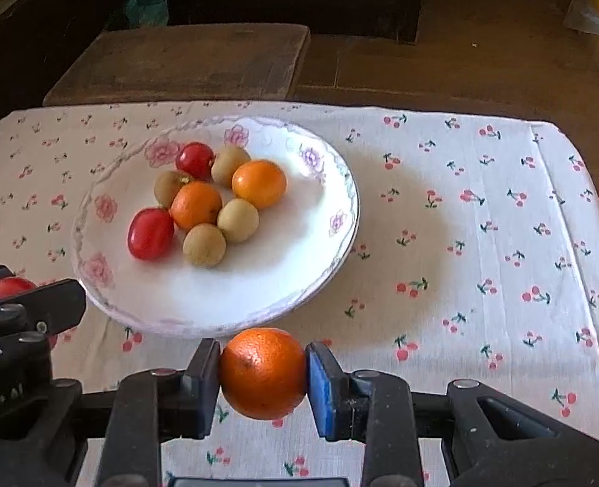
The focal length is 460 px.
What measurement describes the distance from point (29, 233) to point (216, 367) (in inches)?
10.73

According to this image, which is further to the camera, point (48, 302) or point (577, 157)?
point (577, 157)

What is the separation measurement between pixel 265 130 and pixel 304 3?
0.68 meters

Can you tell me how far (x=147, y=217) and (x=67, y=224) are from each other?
93 millimetres

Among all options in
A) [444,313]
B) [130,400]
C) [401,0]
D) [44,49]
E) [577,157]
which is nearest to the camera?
[130,400]

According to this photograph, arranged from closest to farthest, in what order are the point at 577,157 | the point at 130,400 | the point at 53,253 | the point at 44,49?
the point at 130,400 < the point at 53,253 < the point at 577,157 < the point at 44,49

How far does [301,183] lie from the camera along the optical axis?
31.9cm

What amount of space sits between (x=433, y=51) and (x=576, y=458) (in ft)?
3.25

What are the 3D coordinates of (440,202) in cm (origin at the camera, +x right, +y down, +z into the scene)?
(10.2, -2.9, 31.7)

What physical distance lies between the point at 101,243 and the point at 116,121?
0.564 ft

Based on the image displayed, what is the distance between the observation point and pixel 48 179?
35.9 centimetres

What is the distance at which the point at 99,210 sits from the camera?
29.7 centimetres

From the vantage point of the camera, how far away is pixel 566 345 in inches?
9.33

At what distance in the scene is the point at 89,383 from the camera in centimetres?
24.5

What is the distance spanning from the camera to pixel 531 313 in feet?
0.84

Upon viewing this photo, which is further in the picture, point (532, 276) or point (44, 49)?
point (44, 49)

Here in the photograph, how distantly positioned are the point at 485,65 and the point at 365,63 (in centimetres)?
26.8

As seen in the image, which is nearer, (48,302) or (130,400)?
(130,400)

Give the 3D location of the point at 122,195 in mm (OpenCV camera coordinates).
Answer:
(-128, -35, 314)

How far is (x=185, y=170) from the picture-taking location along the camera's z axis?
1.053ft

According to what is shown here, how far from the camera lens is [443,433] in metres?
0.09

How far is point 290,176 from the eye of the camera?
326 millimetres

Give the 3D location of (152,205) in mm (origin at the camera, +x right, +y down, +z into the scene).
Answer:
(-106, -28, 320)
